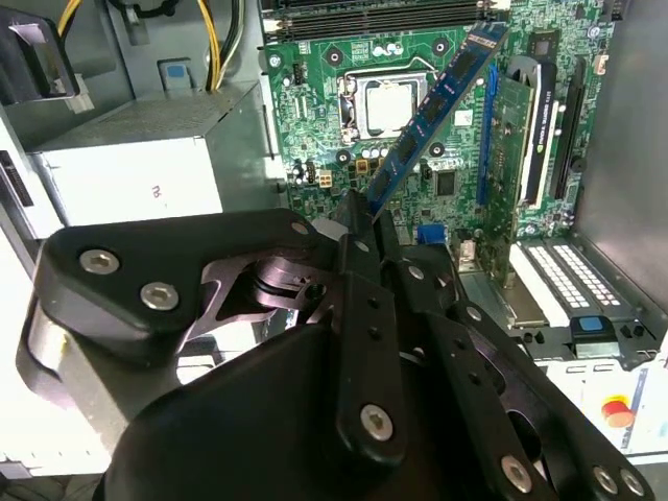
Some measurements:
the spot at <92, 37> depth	26.6 cm
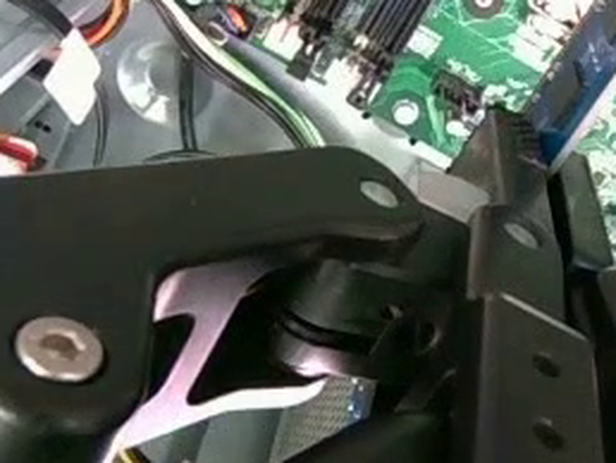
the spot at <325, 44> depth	27.9 cm
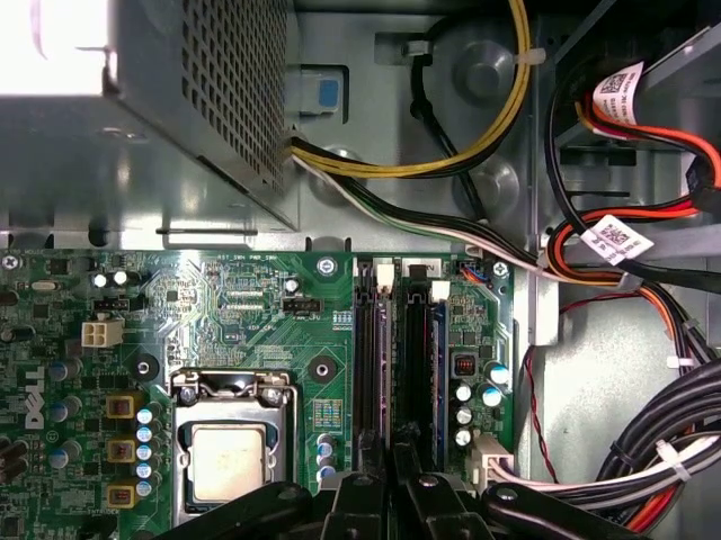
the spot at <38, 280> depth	18.6 cm
